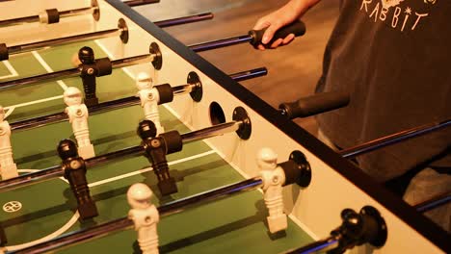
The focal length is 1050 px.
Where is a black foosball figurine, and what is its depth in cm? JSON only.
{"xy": [77, 178], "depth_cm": 137.8}
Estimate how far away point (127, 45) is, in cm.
187.3
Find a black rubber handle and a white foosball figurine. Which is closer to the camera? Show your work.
Black rubber handle: at (315, 104), depth ≈ 148.8 cm
White foosball figurine: at (273, 189), depth ≈ 135.0 cm
Compare the depths: 135.0 < 148.8
Closer to the camera: white foosball figurine
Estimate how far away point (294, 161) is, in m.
1.369
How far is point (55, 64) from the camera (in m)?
1.923
